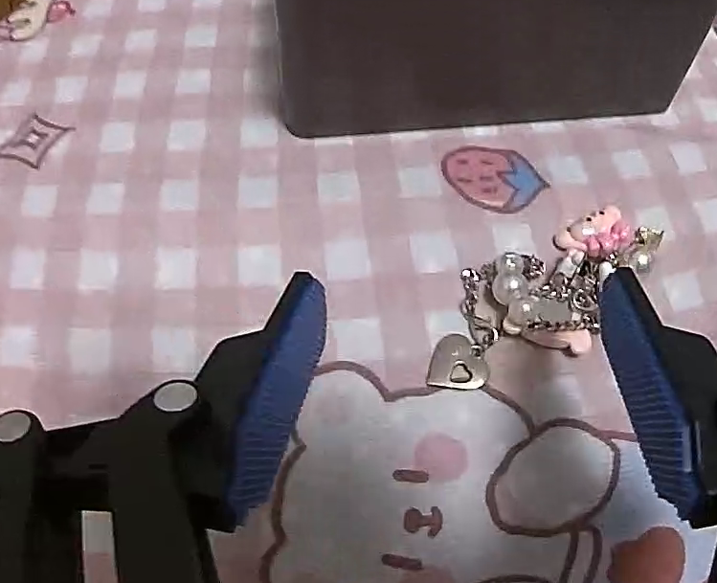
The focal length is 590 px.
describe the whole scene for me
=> A pink and white checked cloth with cartoon prints covers the surface, and a dark box stands at the back. A silvery chain with pearl-like beads and charms lies on the right, near the right jaw. Two black gripper jaws with blue ribbed pads reach in from the sides.
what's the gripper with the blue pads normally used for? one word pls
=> Grasping
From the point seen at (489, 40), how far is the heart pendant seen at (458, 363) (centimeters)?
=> 8.8 cm
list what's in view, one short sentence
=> A dark box, a trinket chain with charms, a patterned cloth and two gripper jaws.
